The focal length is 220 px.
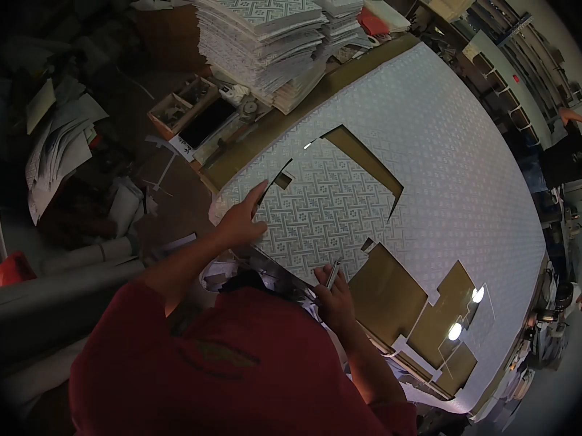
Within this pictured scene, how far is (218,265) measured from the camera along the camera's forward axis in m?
1.304

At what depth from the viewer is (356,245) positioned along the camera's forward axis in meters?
0.515

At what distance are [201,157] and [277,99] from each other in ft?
0.801

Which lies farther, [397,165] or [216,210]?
[397,165]

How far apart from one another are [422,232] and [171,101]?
2.692 feet

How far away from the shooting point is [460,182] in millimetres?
608

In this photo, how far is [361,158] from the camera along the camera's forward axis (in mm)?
552

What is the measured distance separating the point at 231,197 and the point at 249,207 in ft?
0.298

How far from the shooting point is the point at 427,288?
534mm

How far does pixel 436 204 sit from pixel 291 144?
468mm

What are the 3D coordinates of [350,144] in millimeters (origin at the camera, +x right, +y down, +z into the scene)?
(158, -195, 558)

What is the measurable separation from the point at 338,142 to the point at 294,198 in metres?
0.195

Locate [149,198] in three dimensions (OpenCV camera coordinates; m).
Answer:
(-0.989, -0.128, 1.326)

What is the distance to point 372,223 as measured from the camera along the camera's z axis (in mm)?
527

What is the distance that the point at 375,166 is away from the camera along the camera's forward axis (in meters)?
0.556

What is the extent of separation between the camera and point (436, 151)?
607mm

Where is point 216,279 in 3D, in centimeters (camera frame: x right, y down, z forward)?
(-45.3, 37.5, 127.7)

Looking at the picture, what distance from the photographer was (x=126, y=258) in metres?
1.152

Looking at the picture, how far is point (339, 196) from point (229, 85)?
0.443 metres

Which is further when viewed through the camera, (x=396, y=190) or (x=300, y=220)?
(x=396, y=190)
